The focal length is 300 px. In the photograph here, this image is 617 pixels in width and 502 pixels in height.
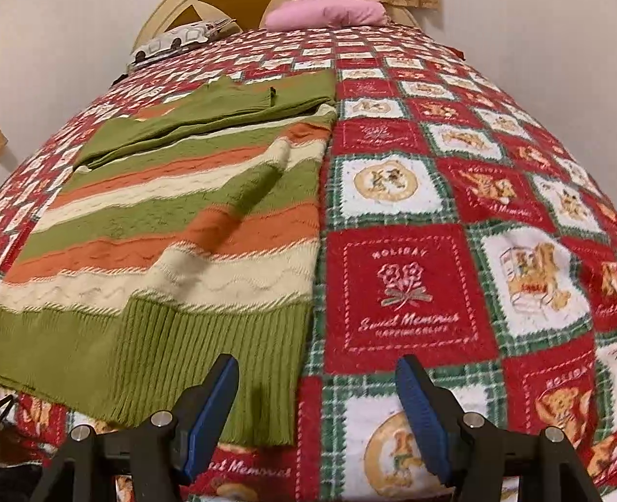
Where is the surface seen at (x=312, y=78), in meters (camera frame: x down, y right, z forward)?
(-0.277, 0.004, 0.421)

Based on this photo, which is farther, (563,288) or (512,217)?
(512,217)

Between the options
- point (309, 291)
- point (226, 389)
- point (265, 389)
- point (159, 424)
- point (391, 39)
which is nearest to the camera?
point (159, 424)

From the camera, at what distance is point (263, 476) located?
106 mm

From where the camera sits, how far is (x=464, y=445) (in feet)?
0.195

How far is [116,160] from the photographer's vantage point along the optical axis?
1.174ft

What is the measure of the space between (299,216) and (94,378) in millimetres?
176

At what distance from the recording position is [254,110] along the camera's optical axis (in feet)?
1.181

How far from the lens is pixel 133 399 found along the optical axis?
0.430 ft

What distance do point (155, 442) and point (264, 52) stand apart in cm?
94.4

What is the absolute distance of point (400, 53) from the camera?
59.6cm

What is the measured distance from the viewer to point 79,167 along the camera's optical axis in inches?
14.29

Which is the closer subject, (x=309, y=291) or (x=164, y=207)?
(x=309, y=291)

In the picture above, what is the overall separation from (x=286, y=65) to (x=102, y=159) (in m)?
0.408

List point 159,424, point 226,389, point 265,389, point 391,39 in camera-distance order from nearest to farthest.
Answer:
1. point 159,424
2. point 226,389
3. point 265,389
4. point 391,39

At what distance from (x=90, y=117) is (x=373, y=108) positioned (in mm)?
926

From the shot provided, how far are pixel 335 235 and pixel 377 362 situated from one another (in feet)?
0.284

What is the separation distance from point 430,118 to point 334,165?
166mm

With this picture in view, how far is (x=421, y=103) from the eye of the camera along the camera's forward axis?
1.167ft

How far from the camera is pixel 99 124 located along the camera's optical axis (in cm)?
57.9

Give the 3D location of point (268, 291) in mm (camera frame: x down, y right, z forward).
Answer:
(23, -23, 168)

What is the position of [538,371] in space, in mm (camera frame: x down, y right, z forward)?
(61, 123, 114)
